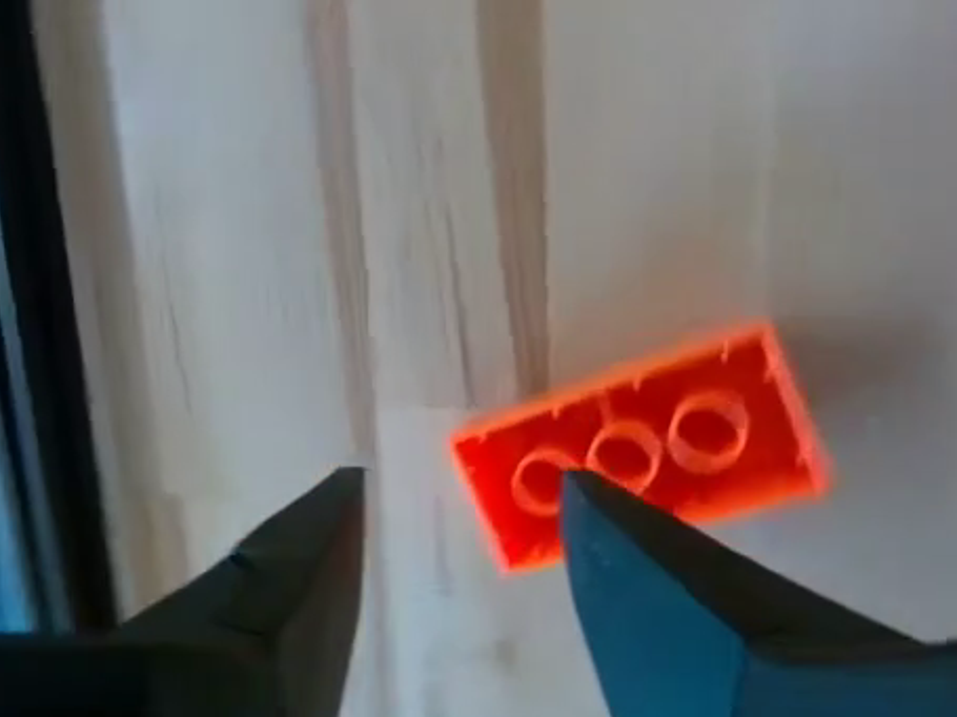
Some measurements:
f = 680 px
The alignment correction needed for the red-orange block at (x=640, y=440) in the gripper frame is 1.3 in to the right and 0.1 in up.
